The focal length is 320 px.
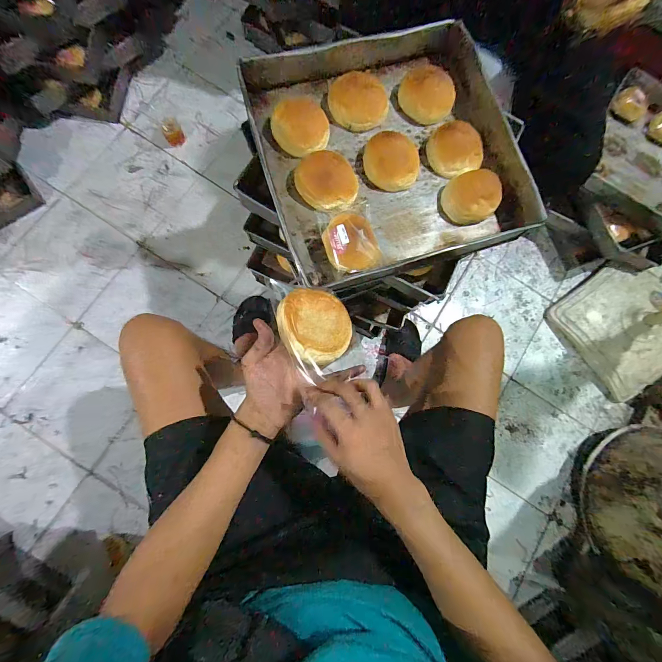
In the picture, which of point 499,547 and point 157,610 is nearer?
point 157,610

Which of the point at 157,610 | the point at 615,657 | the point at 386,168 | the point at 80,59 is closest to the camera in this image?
the point at 157,610

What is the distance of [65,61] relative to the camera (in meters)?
1.035

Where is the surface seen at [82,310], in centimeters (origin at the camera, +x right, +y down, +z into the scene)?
(-78.8, -6.6, 101.2)

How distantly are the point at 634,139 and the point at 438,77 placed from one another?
97.2 cm

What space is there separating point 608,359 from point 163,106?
176.2 centimetres

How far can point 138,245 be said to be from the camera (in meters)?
1.069

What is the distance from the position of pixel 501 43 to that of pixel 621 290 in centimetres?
85.7

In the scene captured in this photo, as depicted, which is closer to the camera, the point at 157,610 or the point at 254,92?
the point at 157,610

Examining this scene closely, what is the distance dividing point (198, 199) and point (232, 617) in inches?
44.04

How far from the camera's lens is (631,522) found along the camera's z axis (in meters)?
0.832

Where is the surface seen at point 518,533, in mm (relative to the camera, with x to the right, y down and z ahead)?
(594, 641, 1014)

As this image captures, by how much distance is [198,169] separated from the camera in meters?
1.101

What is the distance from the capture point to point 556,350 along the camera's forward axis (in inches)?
43.55

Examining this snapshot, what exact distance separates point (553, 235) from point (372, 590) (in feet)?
4.086

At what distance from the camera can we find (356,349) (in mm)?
1040

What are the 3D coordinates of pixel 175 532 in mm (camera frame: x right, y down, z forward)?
(-159, 206, 326)

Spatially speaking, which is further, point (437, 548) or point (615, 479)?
point (615, 479)

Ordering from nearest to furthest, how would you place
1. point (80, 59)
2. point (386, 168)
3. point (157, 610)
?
point (157, 610) < point (386, 168) < point (80, 59)

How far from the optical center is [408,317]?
1.039m

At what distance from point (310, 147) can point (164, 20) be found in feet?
3.718

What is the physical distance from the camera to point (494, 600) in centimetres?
32.3

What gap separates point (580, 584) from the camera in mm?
945
